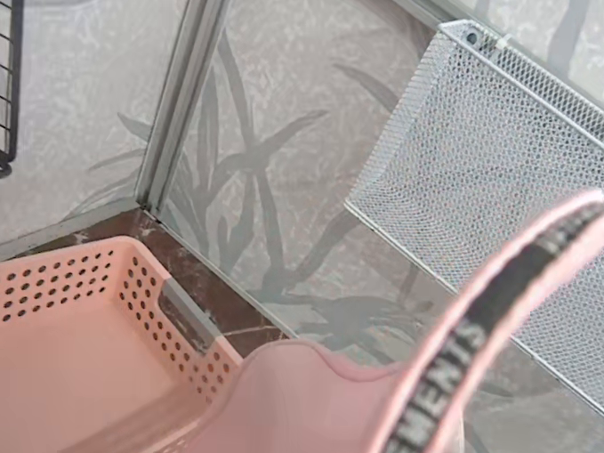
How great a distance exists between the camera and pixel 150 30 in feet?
2.369

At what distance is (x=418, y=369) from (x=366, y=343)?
0.731m

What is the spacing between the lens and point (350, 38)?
70.1 centimetres

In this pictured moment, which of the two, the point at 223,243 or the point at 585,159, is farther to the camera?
the point at 223,243

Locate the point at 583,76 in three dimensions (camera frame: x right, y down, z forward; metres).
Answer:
(0.267, -0.128, 0.599)

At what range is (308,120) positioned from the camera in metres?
0.747

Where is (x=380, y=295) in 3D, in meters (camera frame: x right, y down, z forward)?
(0.099, 0.086, 0.758)

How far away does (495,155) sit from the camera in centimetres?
62.3

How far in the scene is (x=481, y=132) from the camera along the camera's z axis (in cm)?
62.1

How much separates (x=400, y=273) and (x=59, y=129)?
1.376ft

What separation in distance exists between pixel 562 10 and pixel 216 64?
0.396 m

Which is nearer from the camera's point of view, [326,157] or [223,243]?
[326,157]

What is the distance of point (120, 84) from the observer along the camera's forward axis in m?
0.723

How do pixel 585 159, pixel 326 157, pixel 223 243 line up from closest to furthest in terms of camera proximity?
1. pixel 585 159
2. pixel 326 157
3. pixel 223 243

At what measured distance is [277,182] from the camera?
0.788 m

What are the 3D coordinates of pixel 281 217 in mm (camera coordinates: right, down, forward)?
(-27, -5, 796)

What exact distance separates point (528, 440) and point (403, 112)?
0.409 meters

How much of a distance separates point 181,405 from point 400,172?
32.1 centimetres

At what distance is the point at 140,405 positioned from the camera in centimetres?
56.3

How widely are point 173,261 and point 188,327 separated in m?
0.184

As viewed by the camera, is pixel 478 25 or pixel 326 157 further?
pixel 326 157

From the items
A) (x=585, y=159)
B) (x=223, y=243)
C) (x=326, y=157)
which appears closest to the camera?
(x=585, y=159)

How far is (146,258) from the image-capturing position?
0.612 meters
